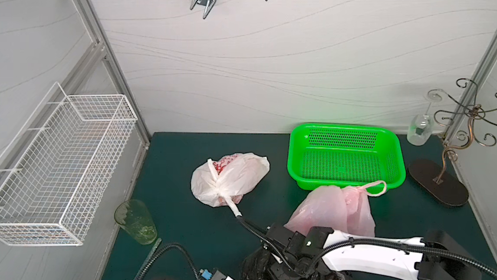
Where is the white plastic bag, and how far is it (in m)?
(222, 181), 0.951 m
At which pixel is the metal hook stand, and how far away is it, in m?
(424, 174), 1.097 m
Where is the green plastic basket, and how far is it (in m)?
(320, 154), 1.181 m
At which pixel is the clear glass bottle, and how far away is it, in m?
(421, 129), 0.983 m
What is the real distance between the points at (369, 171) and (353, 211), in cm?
25.2
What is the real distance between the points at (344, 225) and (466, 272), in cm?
39.9
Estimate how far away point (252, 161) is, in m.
1.061
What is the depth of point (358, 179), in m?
1.104
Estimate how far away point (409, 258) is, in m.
0.495
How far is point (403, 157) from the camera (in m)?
1.051
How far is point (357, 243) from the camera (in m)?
0.563
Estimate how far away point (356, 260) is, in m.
0.548
